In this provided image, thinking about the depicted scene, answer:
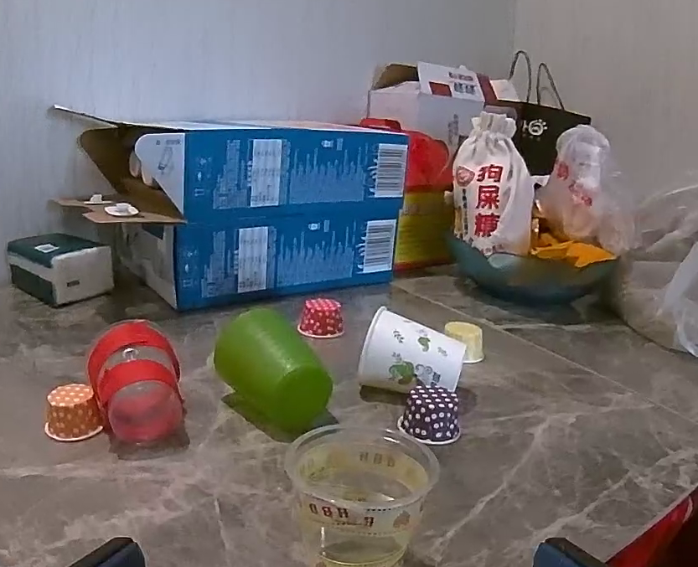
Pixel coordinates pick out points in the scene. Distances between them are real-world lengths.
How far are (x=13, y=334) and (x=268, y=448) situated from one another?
0.36 metres

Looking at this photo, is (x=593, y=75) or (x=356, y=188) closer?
(x=356, y=188)

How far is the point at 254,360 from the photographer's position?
1.485 feet

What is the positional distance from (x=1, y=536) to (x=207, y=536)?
12.9 centimetres

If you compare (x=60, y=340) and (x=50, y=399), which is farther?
(x=60, y=340)

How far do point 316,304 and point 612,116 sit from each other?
0.79 metres

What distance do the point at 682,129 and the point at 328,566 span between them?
103.1 centimetres

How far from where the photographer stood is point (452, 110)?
1029mm

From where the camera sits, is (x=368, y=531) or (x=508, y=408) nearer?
(x=368, y=531)

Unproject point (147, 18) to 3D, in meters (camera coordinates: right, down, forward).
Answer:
(-0.275, -0.386, 0.798)

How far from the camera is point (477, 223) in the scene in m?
0.76

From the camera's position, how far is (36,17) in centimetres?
70.0

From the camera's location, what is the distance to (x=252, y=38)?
908mm

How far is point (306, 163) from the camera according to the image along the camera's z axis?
2.350ft

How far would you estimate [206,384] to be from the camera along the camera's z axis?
52.1 cm

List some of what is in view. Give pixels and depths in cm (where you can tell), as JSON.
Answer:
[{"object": "red-banded clear cup", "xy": [137, 379]}, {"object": "white printed paper cup", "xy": [410, 361], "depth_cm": 49.3}, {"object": "marble table", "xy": [573, 428], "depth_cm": 48.5}, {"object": "green cup", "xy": [273, 367], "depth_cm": 44.3}, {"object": "clear plastic cup", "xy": [361, 516]}]

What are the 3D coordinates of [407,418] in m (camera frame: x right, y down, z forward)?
(0.044, 0.100, 0.459)

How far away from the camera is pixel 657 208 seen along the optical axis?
0.81 m
